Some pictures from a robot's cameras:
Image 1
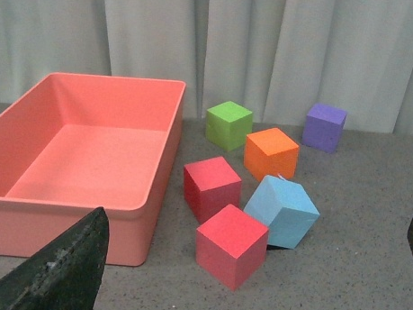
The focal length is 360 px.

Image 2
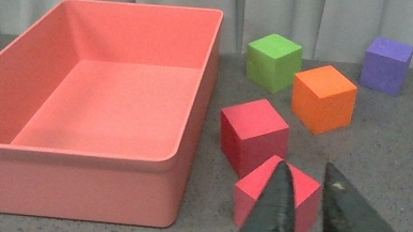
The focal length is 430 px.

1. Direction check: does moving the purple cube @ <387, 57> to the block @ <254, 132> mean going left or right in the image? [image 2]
Left
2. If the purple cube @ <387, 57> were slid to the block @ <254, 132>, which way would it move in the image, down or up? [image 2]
Down
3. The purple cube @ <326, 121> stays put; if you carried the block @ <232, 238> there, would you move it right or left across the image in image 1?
Right
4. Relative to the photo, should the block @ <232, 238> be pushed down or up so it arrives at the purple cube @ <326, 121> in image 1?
Up
